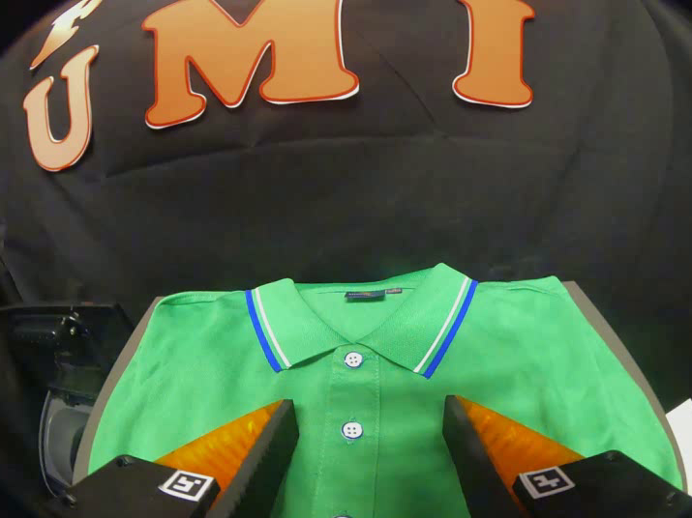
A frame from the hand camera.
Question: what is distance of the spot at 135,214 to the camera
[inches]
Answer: Roughly 22.1in.

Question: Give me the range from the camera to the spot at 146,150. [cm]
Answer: Roughly 47.6cm.

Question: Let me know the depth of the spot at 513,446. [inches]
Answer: Roughly 3.1in.

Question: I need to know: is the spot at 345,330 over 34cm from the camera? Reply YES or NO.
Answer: NO.

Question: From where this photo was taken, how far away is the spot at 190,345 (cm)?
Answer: Roughly 18.1cm.

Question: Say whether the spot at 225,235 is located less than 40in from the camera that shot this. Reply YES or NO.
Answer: YES.

